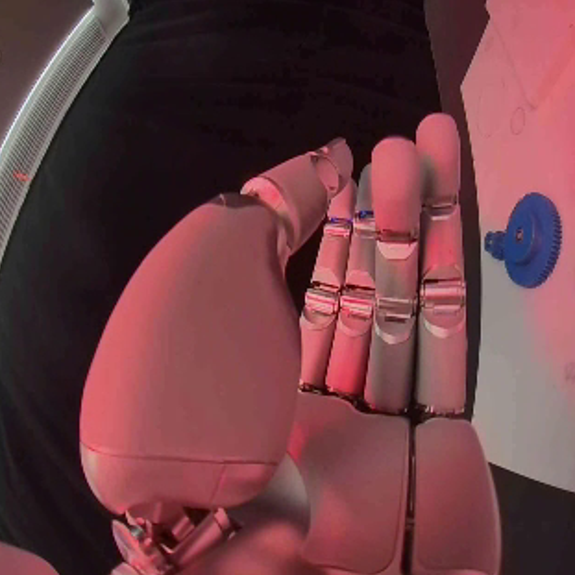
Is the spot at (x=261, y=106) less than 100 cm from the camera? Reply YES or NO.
YES
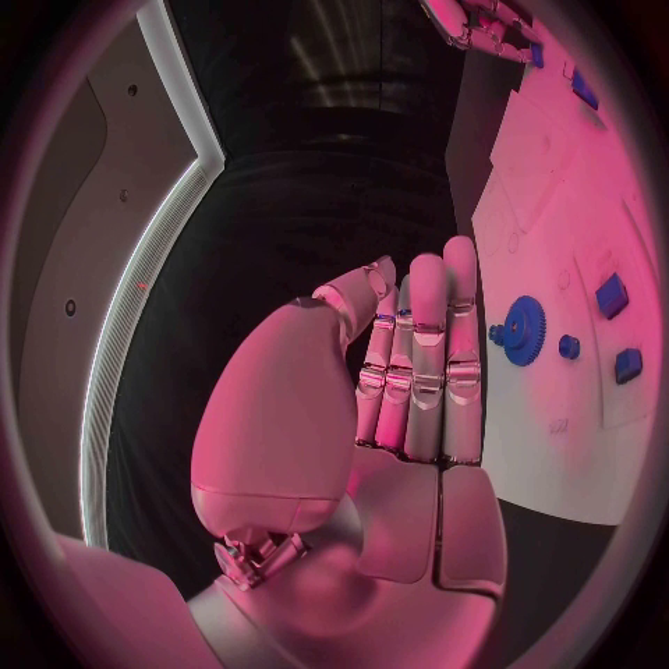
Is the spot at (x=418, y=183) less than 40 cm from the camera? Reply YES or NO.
NO
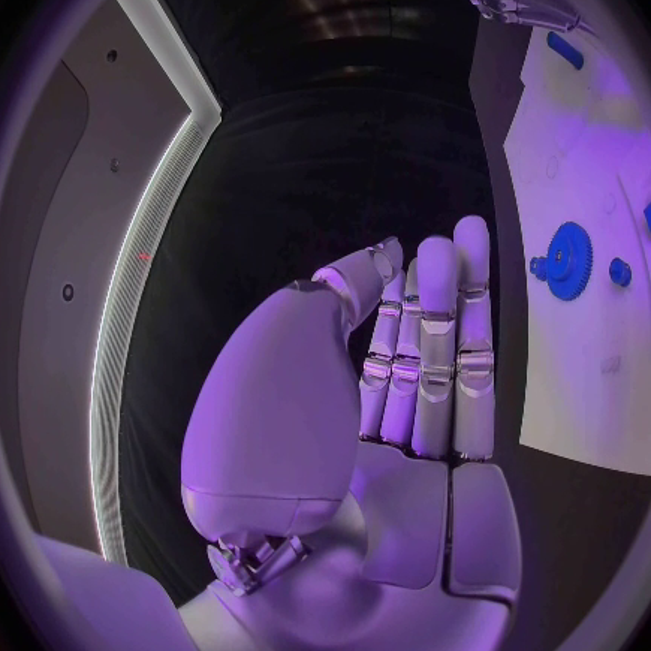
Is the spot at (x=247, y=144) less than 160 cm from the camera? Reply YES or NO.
YES
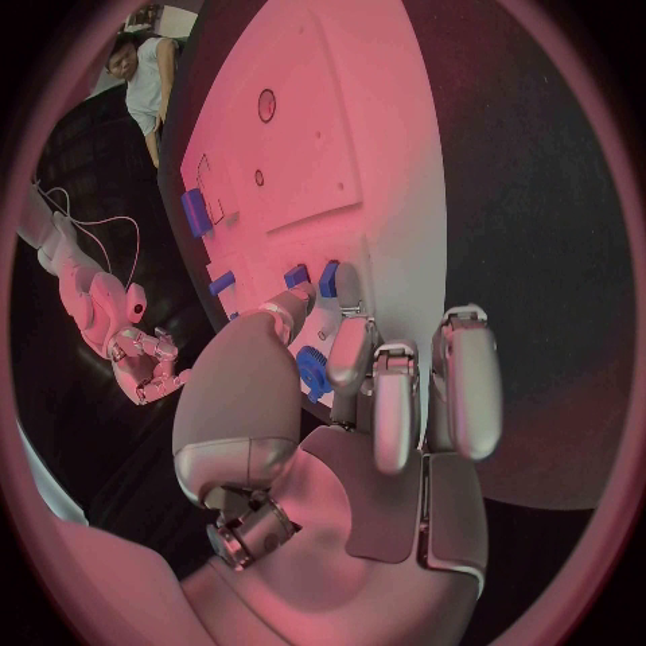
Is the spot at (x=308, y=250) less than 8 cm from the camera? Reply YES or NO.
NO
